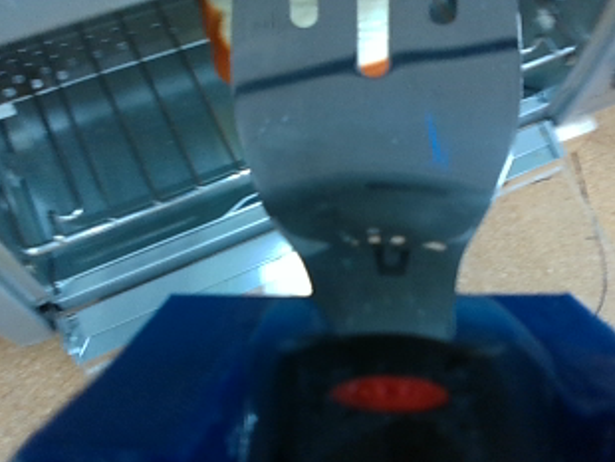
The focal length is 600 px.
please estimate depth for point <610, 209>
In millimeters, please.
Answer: 412
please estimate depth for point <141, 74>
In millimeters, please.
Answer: 296
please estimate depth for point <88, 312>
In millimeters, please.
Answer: 286
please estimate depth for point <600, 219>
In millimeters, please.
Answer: 409
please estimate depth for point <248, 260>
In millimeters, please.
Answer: 304
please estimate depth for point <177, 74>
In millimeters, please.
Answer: 297
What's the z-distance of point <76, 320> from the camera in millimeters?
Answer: 284
